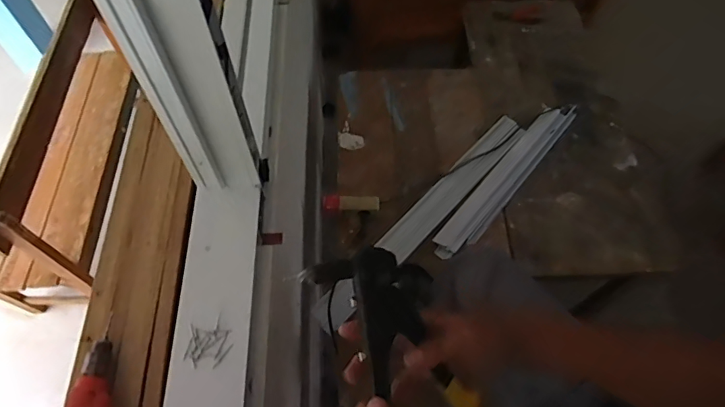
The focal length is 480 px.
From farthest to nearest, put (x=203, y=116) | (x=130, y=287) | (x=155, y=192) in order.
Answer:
(x=155, y=192)
(x=130, y=287)
(x=203, y=116)

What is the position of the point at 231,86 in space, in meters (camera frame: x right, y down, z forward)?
(-0.162, -0.145, 0.595)

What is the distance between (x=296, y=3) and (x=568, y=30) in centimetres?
102.7

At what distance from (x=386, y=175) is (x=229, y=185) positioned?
68.3 cm

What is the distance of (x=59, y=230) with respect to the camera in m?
1.574

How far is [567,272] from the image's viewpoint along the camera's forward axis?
1.295 m

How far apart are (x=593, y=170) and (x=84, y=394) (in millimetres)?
1388

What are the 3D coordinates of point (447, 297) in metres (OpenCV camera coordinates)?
(0.143, 0.158, 0.808)

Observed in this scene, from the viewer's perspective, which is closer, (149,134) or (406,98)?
(149,134)

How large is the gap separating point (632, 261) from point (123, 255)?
1.252 meters

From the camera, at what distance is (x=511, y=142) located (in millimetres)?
1471

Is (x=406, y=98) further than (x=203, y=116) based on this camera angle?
Yes

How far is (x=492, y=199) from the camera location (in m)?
1.354

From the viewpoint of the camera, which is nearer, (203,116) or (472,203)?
(203,116)

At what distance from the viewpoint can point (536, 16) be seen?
175.9 centimetres

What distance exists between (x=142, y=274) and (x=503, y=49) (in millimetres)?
1488

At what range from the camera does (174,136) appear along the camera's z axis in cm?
64.8

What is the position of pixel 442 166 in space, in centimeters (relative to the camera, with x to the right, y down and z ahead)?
(23.3, -10.8, 139.2)

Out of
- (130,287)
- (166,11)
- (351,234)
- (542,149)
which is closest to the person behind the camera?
(166,11)

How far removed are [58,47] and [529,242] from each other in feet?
5.041

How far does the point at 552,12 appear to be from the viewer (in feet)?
5.818

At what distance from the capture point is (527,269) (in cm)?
128.6

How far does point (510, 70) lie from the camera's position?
1606mm
